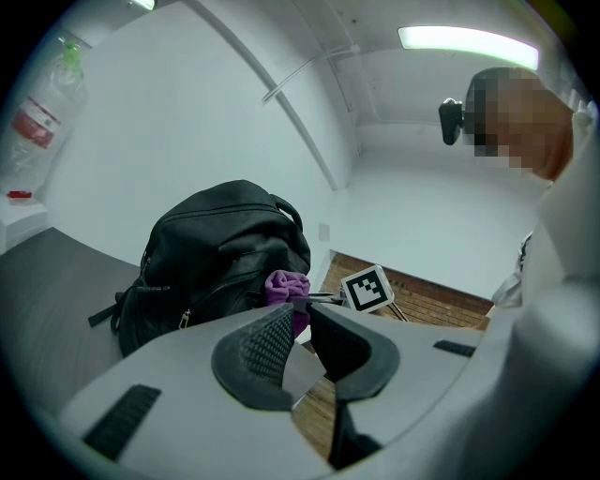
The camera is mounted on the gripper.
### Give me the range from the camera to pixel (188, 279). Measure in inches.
Looks like 6.5 inches.

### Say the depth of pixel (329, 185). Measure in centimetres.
Maybe 162.4 centimetres.

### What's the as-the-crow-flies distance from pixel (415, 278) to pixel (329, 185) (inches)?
~55.6 inches

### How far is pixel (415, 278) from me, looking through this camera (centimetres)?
119.6 centimetres, roughly.

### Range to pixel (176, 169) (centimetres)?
About 53.1 centimetres from the camera.

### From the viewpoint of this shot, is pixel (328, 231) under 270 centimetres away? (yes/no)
Yes

